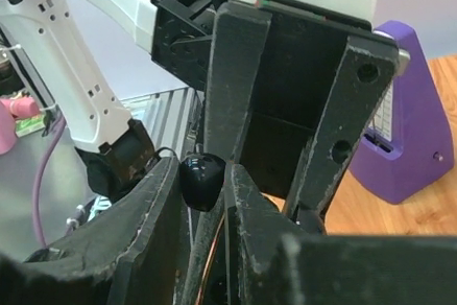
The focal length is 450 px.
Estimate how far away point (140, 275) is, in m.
0.072
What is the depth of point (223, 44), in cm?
17.6
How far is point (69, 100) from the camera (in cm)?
49.7
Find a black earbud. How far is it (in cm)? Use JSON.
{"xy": [201, 167], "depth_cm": 13.7}
